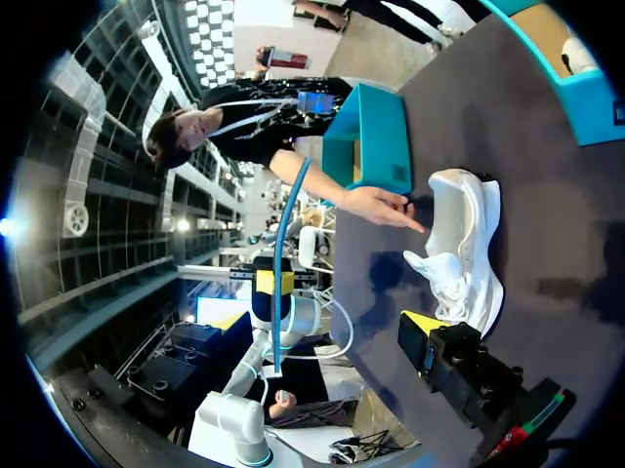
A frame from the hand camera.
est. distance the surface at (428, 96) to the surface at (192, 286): 788 cm
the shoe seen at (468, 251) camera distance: 21 cm
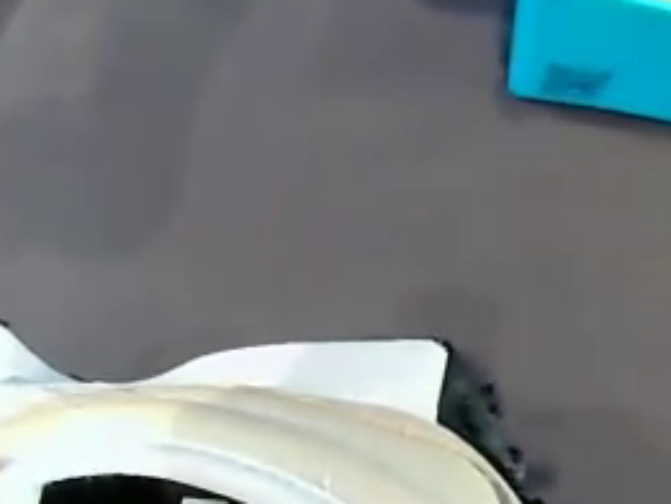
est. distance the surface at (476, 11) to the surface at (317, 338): 27 cm
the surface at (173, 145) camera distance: 41 cm
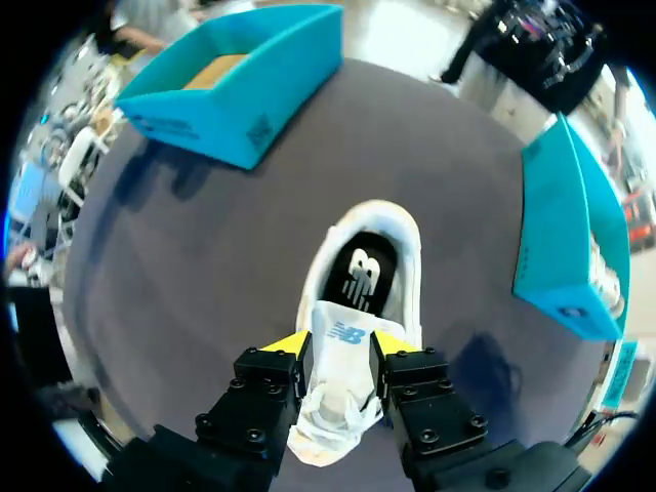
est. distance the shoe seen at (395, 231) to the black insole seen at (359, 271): 7 cm
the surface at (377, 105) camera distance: 29 cm
